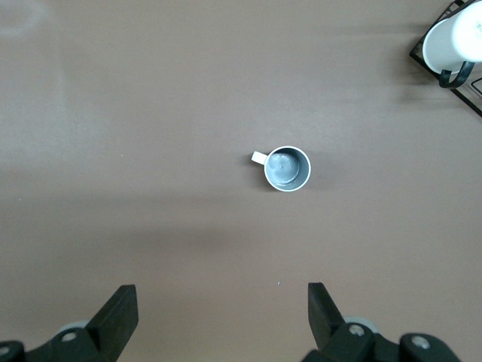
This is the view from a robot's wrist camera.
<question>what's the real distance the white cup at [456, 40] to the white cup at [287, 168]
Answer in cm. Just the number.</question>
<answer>34.5</answer>
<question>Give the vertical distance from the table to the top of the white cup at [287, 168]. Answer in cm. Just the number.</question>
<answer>5.7</answer>
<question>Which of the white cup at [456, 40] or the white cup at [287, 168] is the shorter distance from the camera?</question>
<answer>white cup at [456, 40]</answer>
